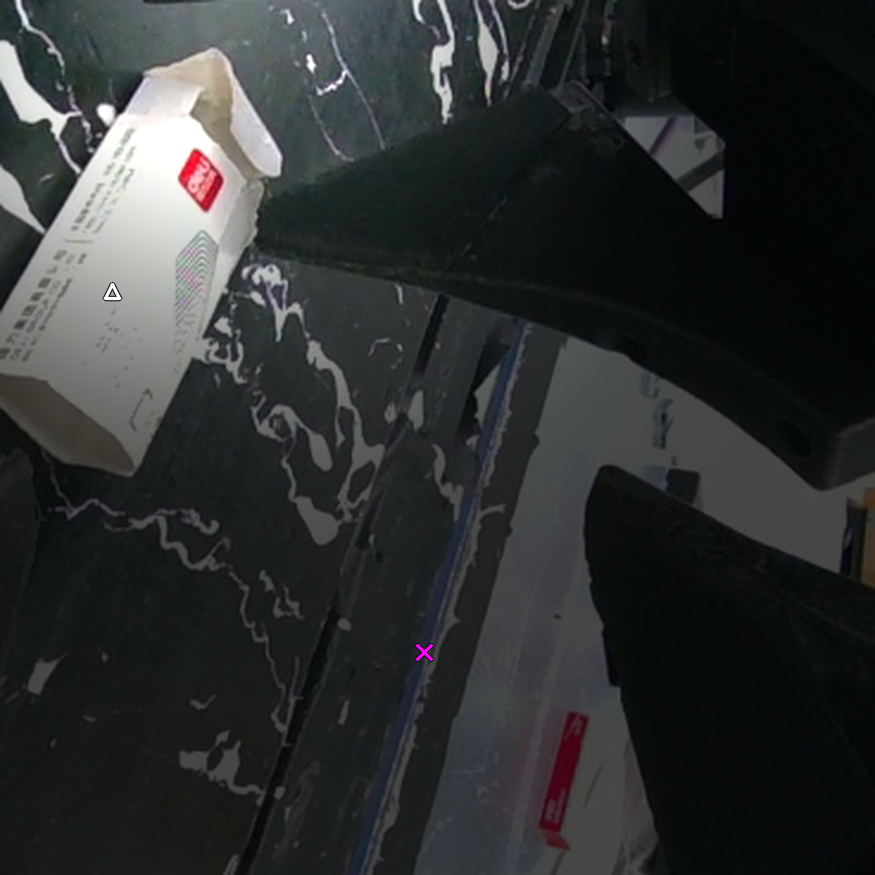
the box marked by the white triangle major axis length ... 70 mm
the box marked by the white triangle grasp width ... 30 mm
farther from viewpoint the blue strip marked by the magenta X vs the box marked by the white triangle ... The blue strip
